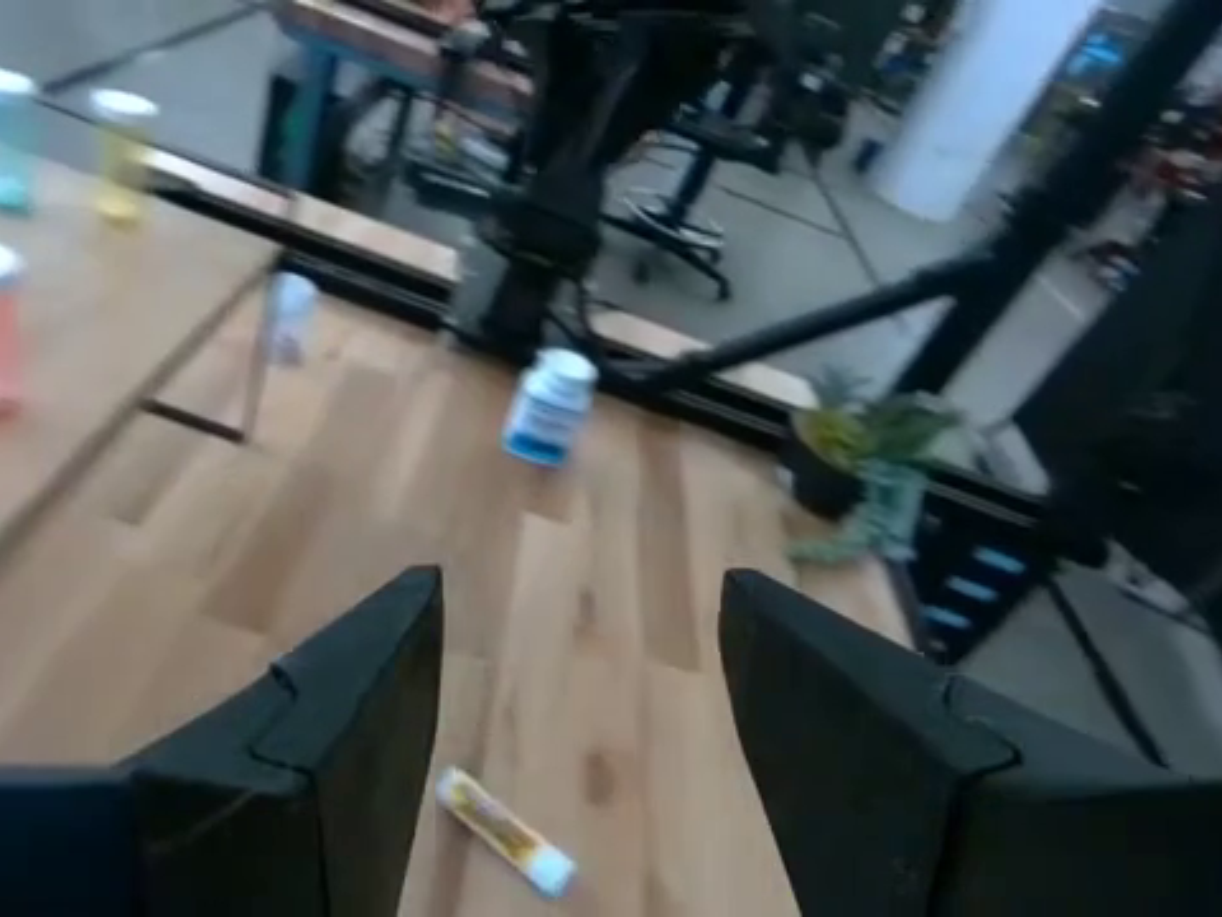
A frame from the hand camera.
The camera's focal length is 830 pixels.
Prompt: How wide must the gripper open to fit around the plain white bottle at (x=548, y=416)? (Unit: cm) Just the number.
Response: 5.5

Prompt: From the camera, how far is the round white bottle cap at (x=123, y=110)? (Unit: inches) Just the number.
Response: 15.9

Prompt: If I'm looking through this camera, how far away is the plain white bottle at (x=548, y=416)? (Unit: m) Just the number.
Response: 0.625

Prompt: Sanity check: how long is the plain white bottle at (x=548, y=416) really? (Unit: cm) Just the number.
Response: 8.9

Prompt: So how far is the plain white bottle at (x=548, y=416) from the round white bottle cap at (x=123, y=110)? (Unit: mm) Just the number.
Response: 339

